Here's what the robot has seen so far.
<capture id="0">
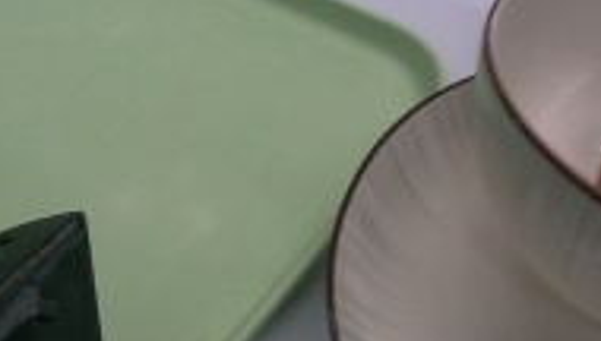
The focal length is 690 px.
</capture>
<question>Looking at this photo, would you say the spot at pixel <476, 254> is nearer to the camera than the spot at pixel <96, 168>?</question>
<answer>yes</answer>
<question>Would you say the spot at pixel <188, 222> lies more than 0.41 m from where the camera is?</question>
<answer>no</answer>
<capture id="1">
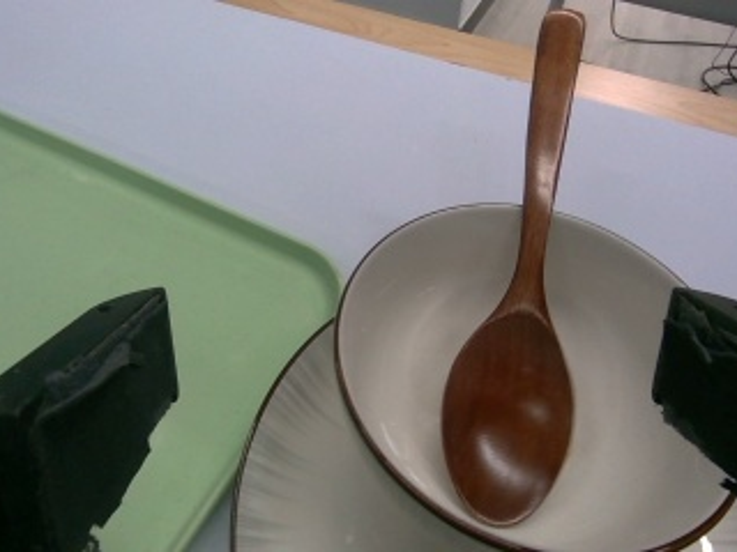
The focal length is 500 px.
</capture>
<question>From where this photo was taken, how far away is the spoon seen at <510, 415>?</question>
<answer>0.161 m</answer>
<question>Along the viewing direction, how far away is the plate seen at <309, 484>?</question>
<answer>0.174 m</answer>
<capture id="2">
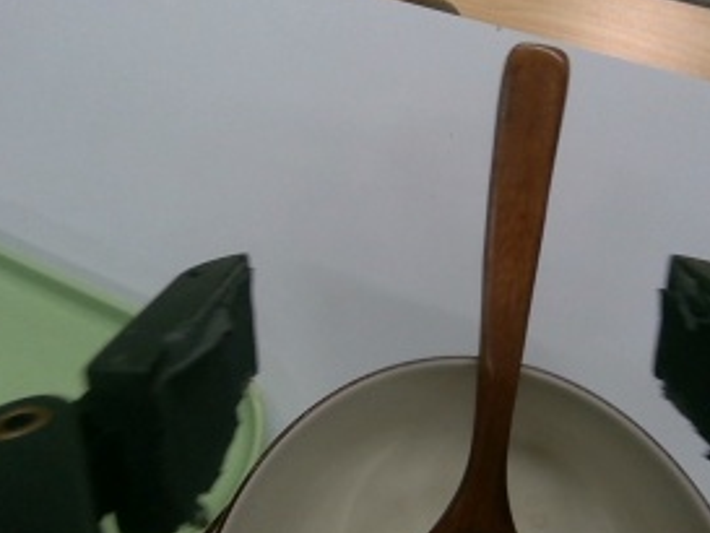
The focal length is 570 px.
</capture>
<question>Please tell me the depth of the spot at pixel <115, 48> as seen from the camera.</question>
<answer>0.317 m</answer>
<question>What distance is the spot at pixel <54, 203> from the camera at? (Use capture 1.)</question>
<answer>0.271 m</answer>
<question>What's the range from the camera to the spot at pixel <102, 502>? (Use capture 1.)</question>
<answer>0.069 m</answer>
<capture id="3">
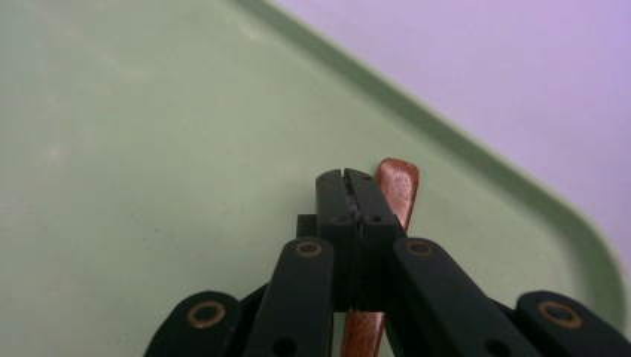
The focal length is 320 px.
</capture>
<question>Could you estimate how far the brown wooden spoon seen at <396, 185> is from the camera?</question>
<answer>0.116 m</answer>
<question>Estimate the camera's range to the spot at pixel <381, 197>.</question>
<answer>0.086 m</answer>
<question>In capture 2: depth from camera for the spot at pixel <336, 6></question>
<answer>0.328 m</answer>
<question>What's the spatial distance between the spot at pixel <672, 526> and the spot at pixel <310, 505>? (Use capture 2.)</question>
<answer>0.088 m</answer>
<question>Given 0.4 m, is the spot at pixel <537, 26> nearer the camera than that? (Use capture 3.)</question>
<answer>yes</answer>
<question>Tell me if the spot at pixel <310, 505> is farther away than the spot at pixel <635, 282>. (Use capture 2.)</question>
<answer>no</answer>
